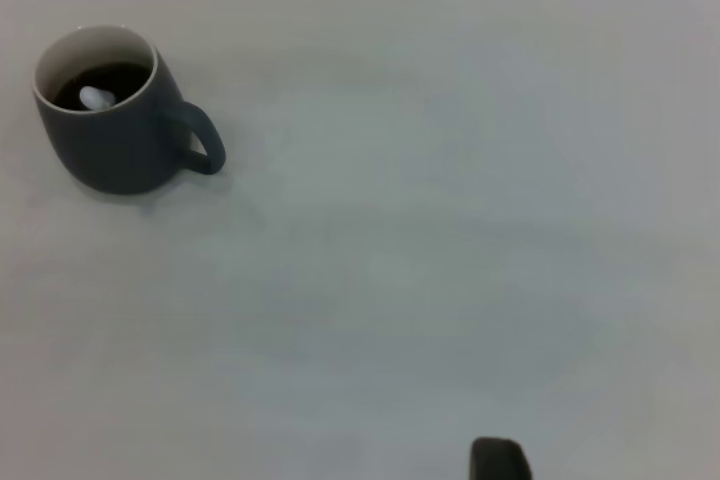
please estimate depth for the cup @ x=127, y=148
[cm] 52.5
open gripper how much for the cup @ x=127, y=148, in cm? 9.5
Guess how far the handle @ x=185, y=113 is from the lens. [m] 0.523
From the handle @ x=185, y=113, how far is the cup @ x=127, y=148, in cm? 4.5
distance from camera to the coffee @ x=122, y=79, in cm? 54.5
